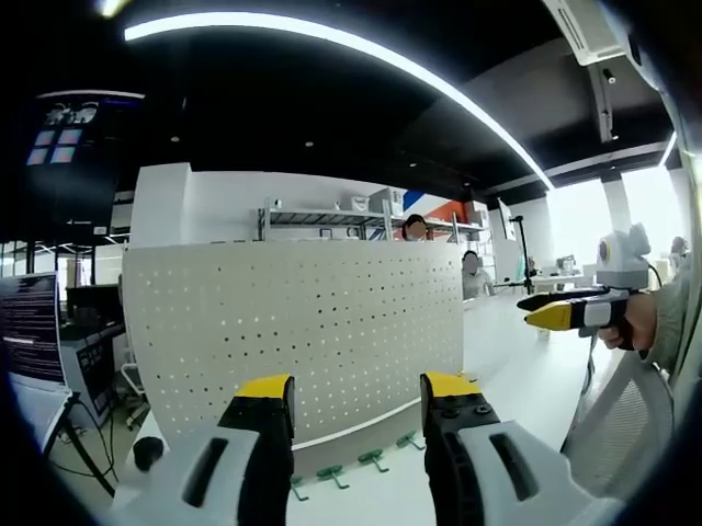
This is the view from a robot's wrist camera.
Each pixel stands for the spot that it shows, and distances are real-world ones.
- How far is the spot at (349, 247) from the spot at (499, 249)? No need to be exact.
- 529 cm
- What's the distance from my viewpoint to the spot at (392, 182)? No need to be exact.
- 370 cm
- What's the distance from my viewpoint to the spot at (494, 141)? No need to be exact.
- 280 cm
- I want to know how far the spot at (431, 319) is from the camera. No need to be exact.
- 50 cm
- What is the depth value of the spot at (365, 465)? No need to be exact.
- 27 cm
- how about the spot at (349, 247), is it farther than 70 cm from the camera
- nope
